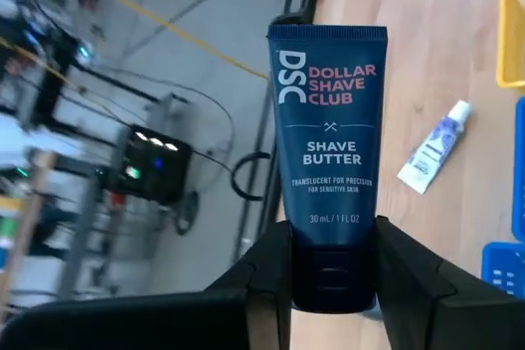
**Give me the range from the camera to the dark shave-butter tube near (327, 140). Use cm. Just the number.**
10.5

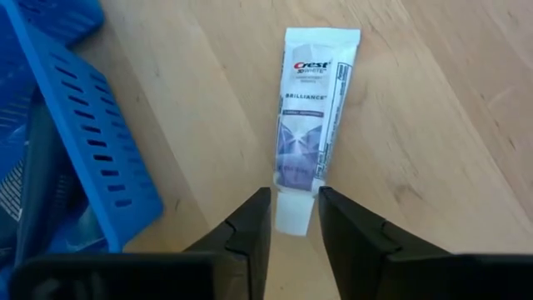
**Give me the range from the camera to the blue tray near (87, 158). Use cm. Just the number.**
10.1

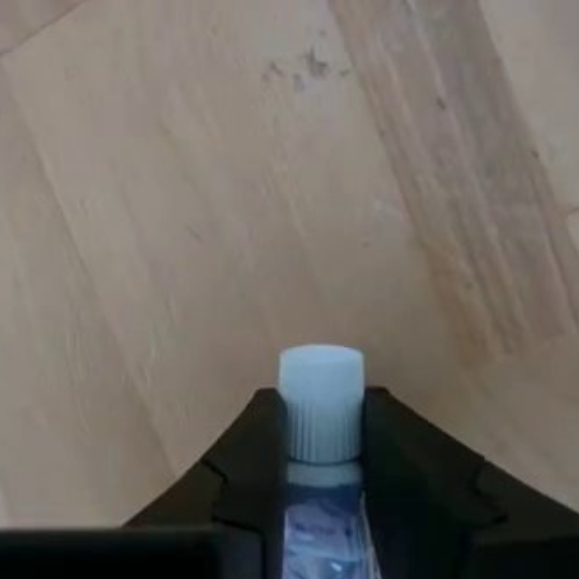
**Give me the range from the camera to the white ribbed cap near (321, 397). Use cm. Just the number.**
9.4

